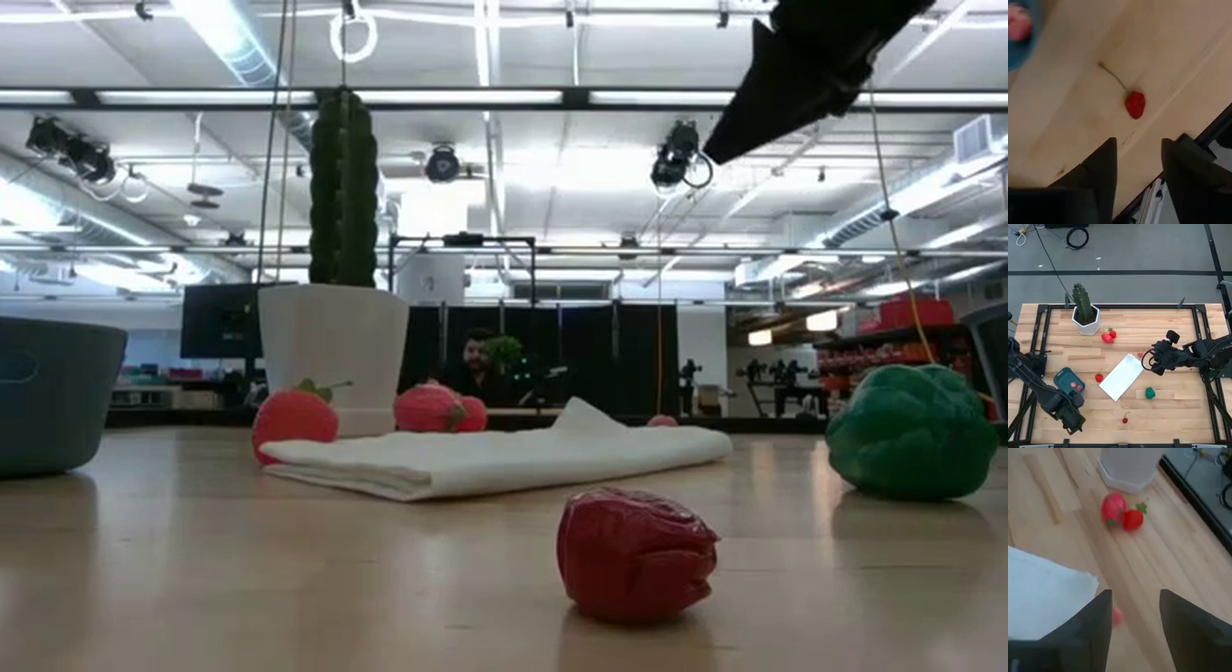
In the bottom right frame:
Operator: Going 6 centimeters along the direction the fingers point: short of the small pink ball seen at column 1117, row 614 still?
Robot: yep
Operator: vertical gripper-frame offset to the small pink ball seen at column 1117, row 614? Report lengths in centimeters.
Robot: 11.4 centimeters down in the tool frame.
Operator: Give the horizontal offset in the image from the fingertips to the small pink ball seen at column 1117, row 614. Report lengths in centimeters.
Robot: For the small pink ball seen at column 1117, row 614: 1.5 centimeters to the left.
